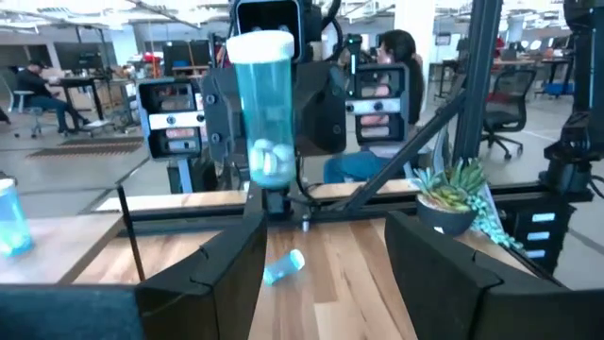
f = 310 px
end-effector offset to the white cap located at (260, 46)	Left: 1.1 inches; up: 2.4 inches; forward: 1.2 inches
